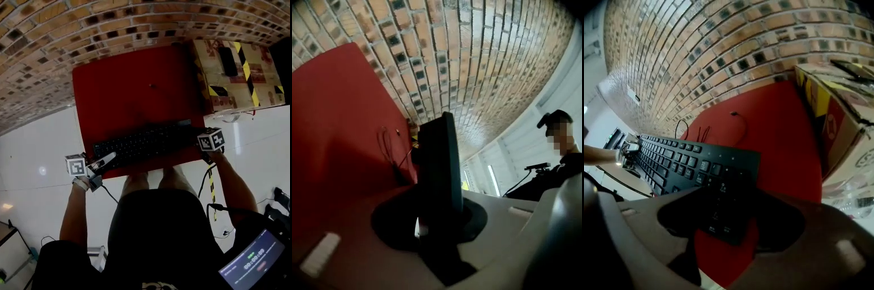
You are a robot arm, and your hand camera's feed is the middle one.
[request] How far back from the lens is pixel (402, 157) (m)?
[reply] 0.377 m.
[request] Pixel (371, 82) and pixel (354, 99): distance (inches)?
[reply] 6.2 in.
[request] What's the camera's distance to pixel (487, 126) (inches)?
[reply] 48.2 in.
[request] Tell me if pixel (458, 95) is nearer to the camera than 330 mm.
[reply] Nope.
